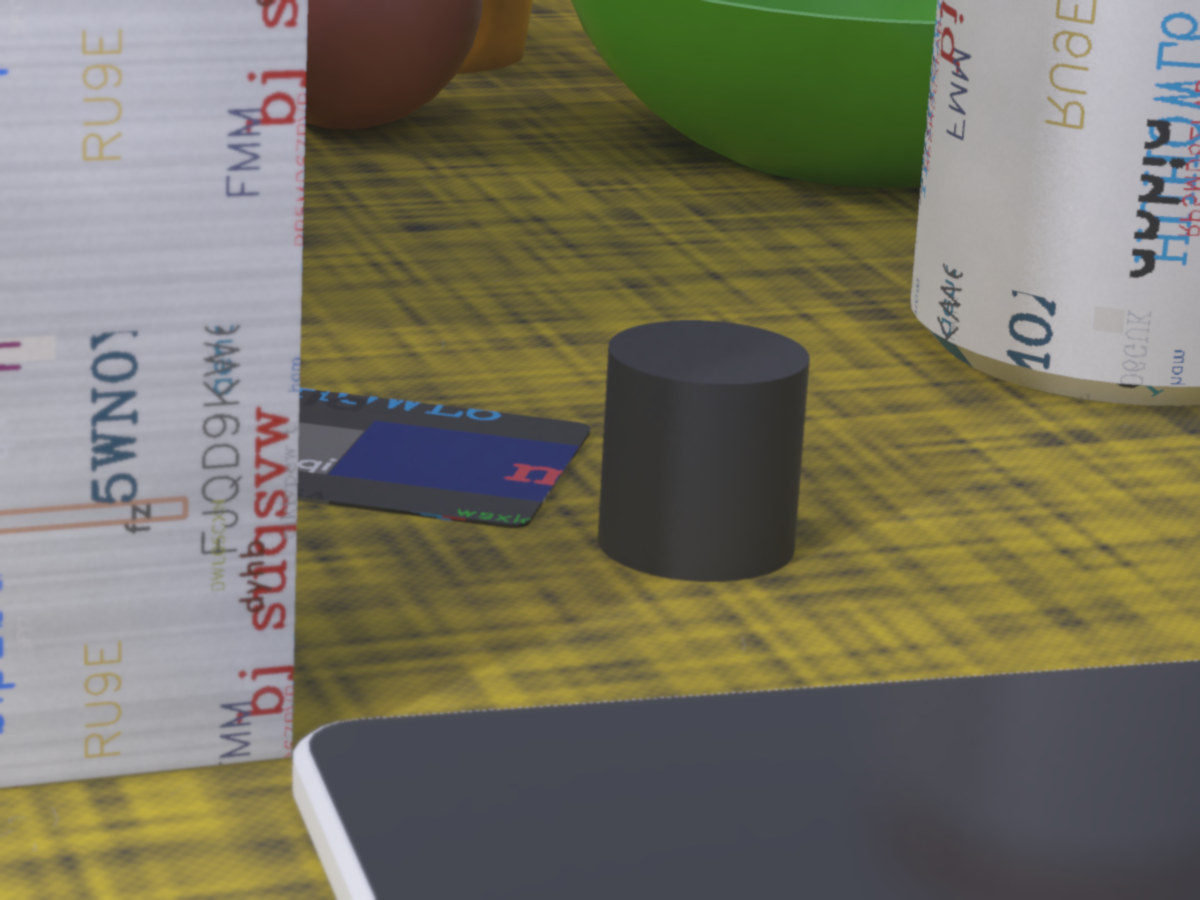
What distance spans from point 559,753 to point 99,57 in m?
0.113

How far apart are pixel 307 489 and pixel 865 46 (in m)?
0.212

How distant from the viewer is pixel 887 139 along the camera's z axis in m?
0.723

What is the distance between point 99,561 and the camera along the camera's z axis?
42.9 cm

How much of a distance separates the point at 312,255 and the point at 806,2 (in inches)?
8.17

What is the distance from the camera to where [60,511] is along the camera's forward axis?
424mm

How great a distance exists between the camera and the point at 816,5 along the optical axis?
83.5 centimetres

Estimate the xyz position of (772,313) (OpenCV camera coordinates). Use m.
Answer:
(0.036, -0.028, 0.658)

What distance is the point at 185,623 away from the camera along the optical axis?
0.436m

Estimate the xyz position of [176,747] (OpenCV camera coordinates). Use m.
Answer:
(-0.059, 0.041, 0.442)

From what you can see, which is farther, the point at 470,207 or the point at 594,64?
the point at 594,64

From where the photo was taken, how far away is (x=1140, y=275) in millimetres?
600

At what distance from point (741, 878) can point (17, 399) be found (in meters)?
0.113

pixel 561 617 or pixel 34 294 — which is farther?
pixel 561 617

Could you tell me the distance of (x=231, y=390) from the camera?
16.80 inches

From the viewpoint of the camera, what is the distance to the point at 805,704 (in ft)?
1.498
